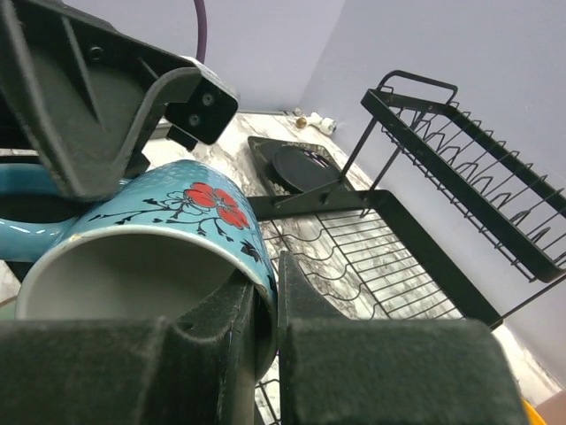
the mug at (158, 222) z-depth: 9.9 cm
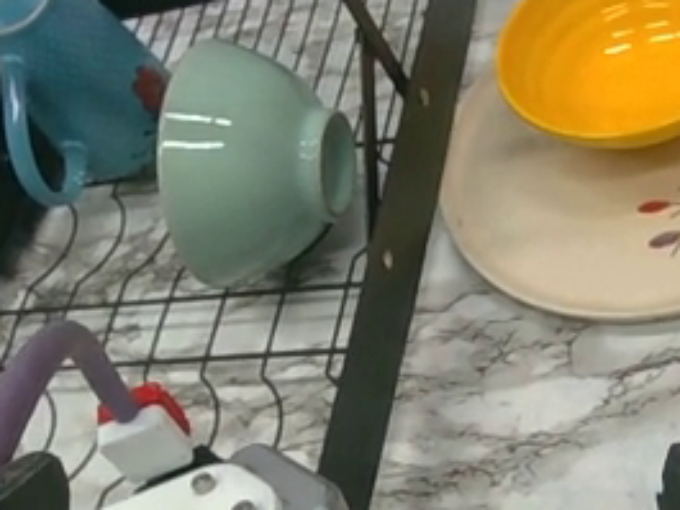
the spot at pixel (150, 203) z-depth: 62.8 cm
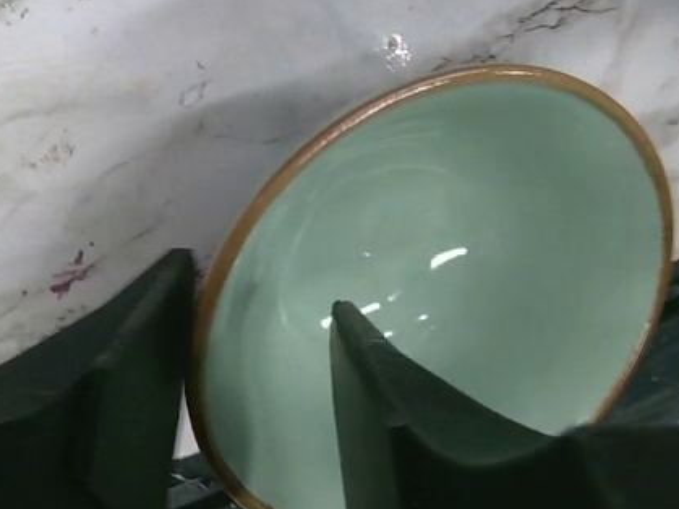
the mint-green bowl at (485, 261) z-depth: 18.3 cm
